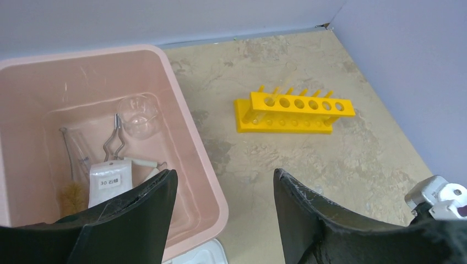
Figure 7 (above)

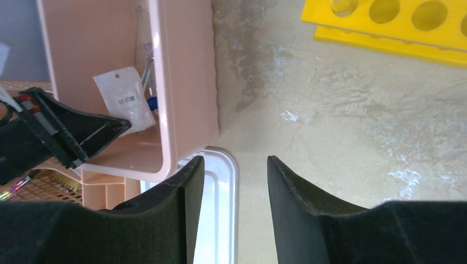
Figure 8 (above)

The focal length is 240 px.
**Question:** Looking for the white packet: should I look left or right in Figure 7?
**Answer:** left

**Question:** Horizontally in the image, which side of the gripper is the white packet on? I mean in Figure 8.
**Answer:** left

